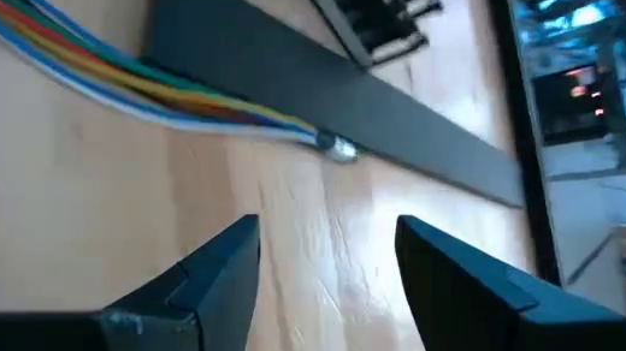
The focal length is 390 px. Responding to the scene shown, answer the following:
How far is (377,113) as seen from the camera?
0.846ft

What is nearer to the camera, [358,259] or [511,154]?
[358,259]

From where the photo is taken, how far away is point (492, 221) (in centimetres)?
38.2

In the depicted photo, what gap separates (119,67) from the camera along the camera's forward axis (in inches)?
5.82

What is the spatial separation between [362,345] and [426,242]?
16.4 cm

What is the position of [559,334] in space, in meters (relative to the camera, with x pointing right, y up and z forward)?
(0.032, -0.021, 0.052)

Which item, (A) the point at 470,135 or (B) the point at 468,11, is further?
(B) the point at 468,11

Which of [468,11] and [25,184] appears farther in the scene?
[468,11]

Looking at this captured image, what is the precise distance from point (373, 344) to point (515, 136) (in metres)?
0.32

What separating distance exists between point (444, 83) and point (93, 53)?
0.950ft

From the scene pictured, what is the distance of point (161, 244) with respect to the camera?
0.500ft

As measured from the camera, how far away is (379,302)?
0.804ft

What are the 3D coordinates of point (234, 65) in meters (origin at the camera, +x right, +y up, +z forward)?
(-0.037, 0.052, 0.180)

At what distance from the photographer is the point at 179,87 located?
163mm

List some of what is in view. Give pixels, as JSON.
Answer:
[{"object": "cables", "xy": [54, 33]}]

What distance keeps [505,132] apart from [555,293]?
41.2cm

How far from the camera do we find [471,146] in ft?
1.16

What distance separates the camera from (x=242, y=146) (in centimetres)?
18.6
